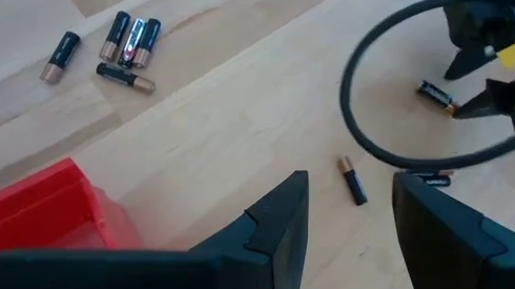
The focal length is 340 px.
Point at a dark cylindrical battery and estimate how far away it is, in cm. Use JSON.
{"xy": [52, 73], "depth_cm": 25.4}
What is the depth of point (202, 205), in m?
0.261
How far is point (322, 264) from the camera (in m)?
0.270
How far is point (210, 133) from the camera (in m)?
0.277
